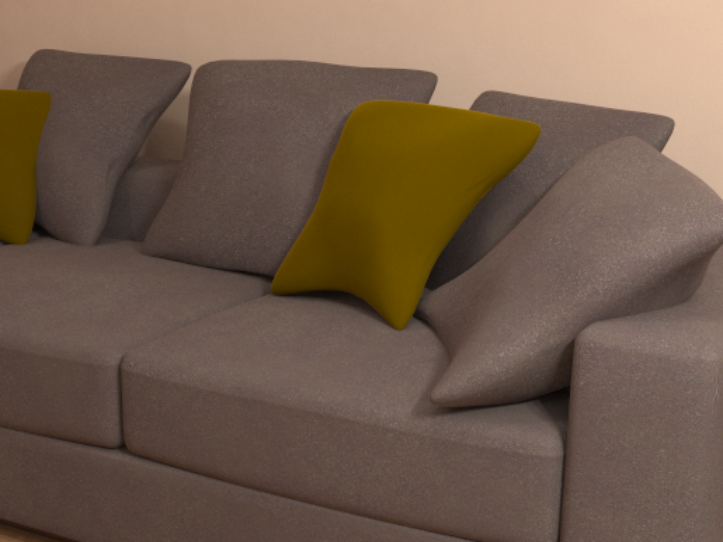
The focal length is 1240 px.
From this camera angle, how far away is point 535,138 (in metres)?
2.81

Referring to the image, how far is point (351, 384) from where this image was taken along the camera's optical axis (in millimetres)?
2530

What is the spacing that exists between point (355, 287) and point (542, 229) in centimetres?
62

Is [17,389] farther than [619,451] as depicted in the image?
Yes

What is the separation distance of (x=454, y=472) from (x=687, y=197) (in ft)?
2.19

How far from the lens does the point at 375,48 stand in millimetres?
3889

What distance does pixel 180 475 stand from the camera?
2715 mm

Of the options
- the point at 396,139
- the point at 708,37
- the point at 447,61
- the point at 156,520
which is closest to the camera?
the point at 156,520

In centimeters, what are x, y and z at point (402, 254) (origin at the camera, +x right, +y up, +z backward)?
(9, 4, -285)

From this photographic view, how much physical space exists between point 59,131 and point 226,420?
5.15ft

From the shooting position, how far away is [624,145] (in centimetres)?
271

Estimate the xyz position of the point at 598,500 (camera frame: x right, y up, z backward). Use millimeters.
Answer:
(429, -416, -2262)

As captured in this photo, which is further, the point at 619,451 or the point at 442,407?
the point at 442,407

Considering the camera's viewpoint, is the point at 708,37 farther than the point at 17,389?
Yes

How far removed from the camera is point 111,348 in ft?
9.07

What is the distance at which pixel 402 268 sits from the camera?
2843 millimetres

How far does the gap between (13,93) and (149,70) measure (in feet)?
1.51

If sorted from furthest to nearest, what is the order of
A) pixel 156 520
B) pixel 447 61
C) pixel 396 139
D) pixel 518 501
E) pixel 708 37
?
1. pixel 447 61
2. pixel 708 37
3. pixel 396 139
4. pixel 156 520
5. pixel 518 501

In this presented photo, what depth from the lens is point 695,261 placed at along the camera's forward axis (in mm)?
2261

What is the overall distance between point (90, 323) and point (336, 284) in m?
0.60

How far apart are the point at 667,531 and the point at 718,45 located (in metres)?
1.66

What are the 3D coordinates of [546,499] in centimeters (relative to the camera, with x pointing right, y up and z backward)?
(34, -42, -231)

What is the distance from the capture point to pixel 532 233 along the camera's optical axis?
2503mm
